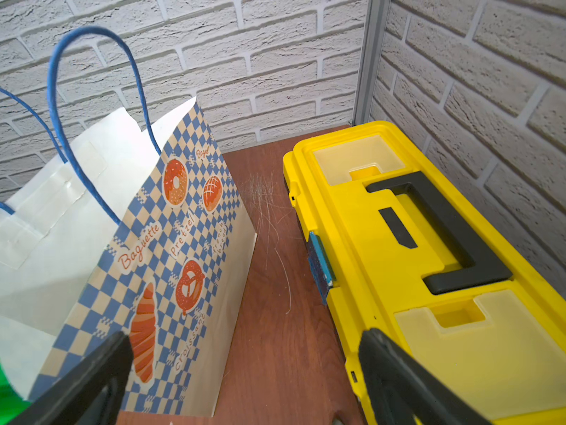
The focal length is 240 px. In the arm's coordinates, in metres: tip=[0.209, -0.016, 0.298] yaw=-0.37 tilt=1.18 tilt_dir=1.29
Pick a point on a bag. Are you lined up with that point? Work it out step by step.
Bag: at (163, 289)
Going straight down, the gripper lands at: (296, 403)
Offset right in the picture ≈ -0.109 m
Offset up in the picture ≈ 0.073 m
Picture right, in the arm's axes = (cos(yaw), sin(yaw)) = (cos(-0.37), sin(-0.37)) = (0.932, -0.362)
Picture up, in the arm's axes = (-sin(yaw), cos(yaw)) = (0.362, 0.932)
Move = offset right * picture right + offset up * picture up = -0.109 * (0.932, -0.362) + 0.073 * (0.362, 0.932) = (-0.075, 0.107) m
Goal = tip + move = (0.209, -0.016) + (-0.075, 0.107) = (0.134, 0.091) m
Length of the move = sqrt((-0.075)^2 + 0.107^2) = 0.131 m
Lined up (within 0.02 m)? 0.131 >= 0.02, so no
